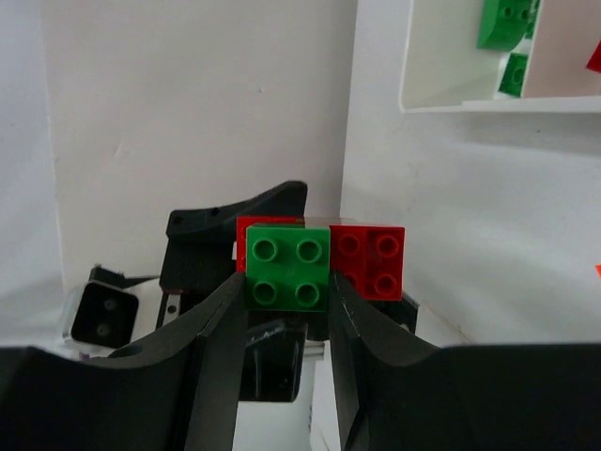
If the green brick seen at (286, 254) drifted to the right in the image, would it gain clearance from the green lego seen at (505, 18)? no
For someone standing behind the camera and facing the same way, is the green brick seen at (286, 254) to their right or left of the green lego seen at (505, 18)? left
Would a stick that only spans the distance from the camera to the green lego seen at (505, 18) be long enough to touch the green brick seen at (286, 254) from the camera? yes
